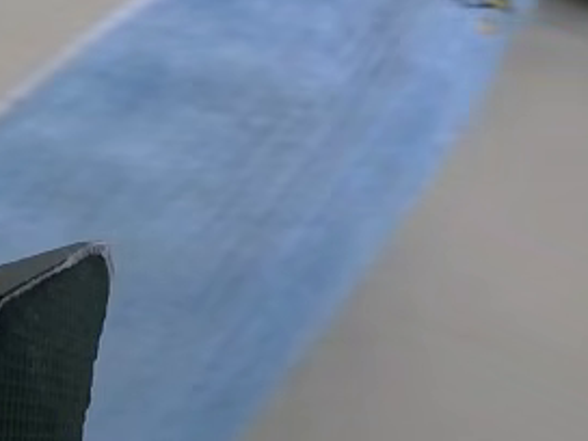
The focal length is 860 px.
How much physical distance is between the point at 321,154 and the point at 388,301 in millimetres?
50

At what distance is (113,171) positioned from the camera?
0.695 ft

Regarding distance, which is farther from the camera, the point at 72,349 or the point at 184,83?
the point at 184,83

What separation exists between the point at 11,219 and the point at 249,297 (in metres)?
0.060

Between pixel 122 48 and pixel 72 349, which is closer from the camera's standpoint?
pixel 72 349

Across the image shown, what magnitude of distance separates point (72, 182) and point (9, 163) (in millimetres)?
18

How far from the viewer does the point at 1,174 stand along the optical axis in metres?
0.210

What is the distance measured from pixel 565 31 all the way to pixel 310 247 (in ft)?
0.381

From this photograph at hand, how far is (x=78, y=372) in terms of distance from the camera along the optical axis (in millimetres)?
94

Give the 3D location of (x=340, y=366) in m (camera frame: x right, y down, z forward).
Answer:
(0.009, 0.029, 0.172)

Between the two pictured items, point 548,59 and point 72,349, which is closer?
point 72,349

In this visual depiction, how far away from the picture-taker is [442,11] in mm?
261

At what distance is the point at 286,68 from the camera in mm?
244

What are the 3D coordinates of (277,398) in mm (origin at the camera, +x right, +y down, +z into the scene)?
(-3, 34, 167)

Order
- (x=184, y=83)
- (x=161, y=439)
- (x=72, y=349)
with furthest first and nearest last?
(x=184, y=83)
(x=161, y=439)
(x=72, y=349)

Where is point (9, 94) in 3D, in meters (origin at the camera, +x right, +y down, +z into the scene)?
(-0.078, -0.035, 0.237)

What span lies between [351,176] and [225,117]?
40 millimetres

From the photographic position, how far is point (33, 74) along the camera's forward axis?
0.244 m

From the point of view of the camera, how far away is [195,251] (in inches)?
7.61

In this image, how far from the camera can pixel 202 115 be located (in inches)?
9.02

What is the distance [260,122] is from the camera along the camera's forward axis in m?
0.227

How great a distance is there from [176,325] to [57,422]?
0.093m

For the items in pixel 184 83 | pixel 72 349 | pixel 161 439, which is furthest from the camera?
pixel 184 83
